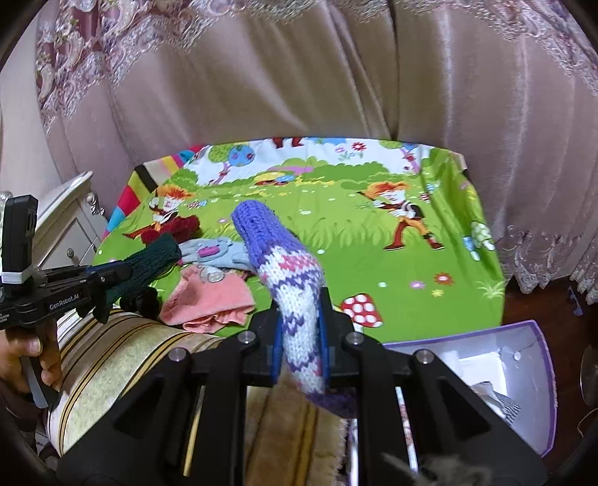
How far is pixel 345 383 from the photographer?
0.209 ft

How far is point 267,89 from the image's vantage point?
1.887ft

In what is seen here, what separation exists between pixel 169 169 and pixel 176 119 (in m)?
0.20

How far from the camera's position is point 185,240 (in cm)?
42.0

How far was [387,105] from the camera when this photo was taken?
578 mm

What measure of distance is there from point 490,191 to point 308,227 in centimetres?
62.6

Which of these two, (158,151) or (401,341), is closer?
(401,341)

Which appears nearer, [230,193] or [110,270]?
[110,270]

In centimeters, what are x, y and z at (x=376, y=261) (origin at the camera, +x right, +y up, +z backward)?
(12.0, -4.7, -35.9)

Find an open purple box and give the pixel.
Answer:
(523, 366)

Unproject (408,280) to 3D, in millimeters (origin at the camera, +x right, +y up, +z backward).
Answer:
(162, -74, -321)

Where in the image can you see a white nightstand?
(64, 224)

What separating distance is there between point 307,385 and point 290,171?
0.64 m

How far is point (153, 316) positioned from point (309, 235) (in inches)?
12.24

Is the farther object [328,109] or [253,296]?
[328,109]

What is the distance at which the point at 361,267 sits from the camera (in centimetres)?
35.5

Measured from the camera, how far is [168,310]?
0.940 feet

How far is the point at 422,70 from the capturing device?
17.31 inches

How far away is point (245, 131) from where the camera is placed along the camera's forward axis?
0.70m
